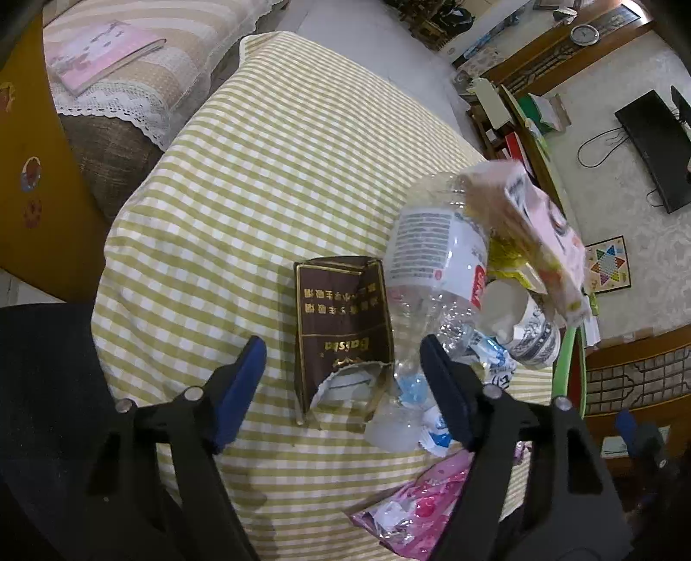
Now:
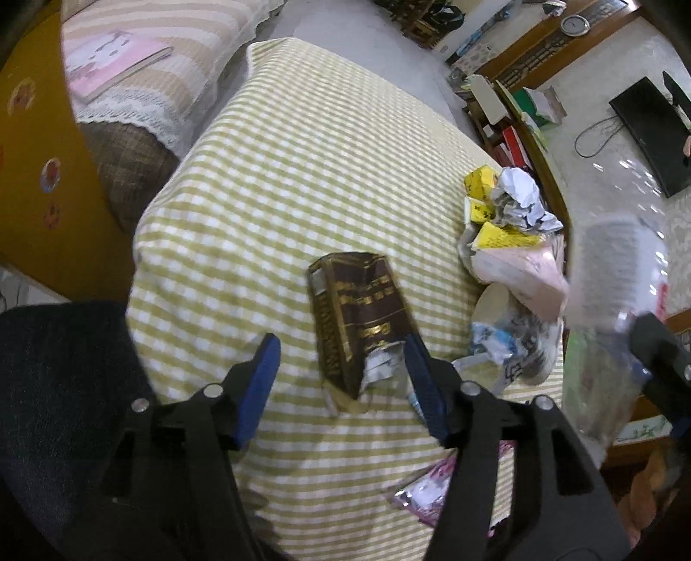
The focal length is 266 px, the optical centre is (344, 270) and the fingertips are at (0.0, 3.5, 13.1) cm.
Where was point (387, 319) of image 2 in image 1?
[367, 333]
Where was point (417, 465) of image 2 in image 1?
[383, 485]
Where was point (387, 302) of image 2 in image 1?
[370, 314]
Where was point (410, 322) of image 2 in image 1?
[388, 339]
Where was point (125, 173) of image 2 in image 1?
[109, 169]
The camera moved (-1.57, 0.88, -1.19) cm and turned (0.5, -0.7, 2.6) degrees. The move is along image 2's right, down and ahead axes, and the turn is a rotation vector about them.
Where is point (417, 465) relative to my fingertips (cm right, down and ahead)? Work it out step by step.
Same point in image 1: (383, 485)
Lens distortion: too large to triangulate
Depth by eye ≈ 14.5 cm
Right of the camera ≈ 5.2 cm
Down from the camera ≈ 13.7 cm
Offset = (right, down, depth) - fingertips = (5.2, 13.7, 14.5) - (0.0, 3.5, 13.1) = (5.2, 10.2, 1.4) cm
Between the fingers? no
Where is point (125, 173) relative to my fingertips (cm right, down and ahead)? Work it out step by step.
Same point in image 1: (109, 169)
Lens distortion: too large to triangulate
Depth by eye ≈ 18.6 cm
Right of the camera ≈ -22.1 cm
Down from the camera ≈ -9.9 cm
Offset = (right, down, depth) - fingertips = (-22.1, -9.9, 18.6) - (0.0, 3.5, 13.1) = (-22.1, -13.4, 5.5) cm
Between the fingers? no
